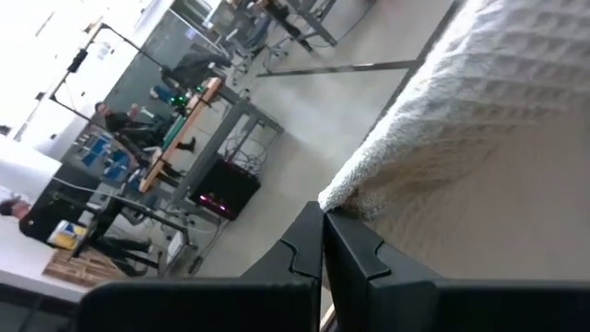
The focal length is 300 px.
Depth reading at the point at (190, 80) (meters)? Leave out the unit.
3.86
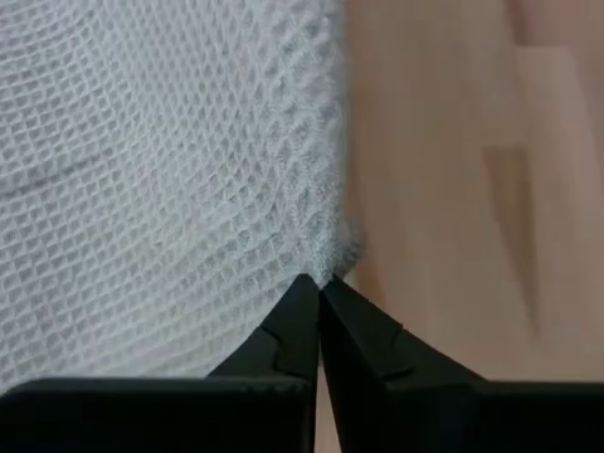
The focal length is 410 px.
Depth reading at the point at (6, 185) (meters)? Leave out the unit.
0.19
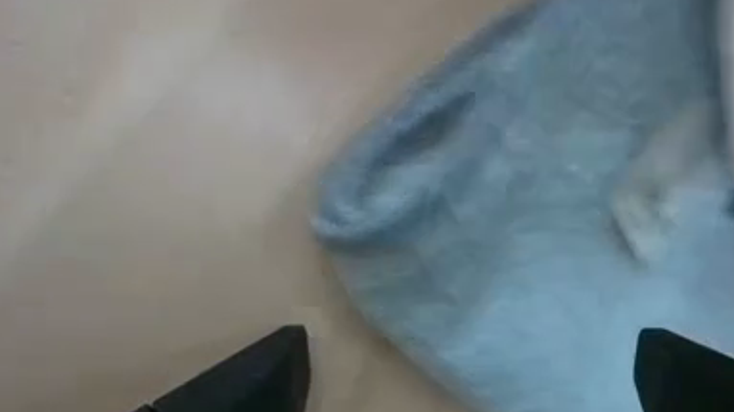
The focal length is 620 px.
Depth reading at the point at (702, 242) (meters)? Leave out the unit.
0.17
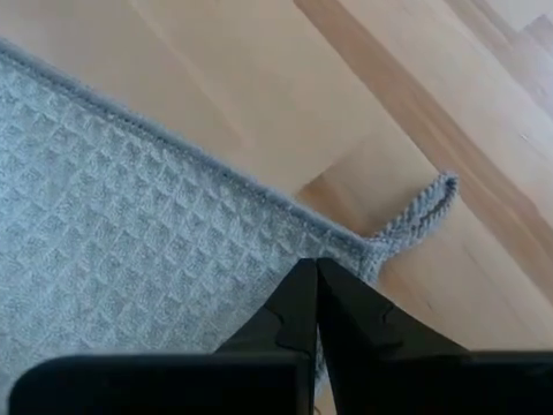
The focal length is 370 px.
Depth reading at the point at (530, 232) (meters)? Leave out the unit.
0.11
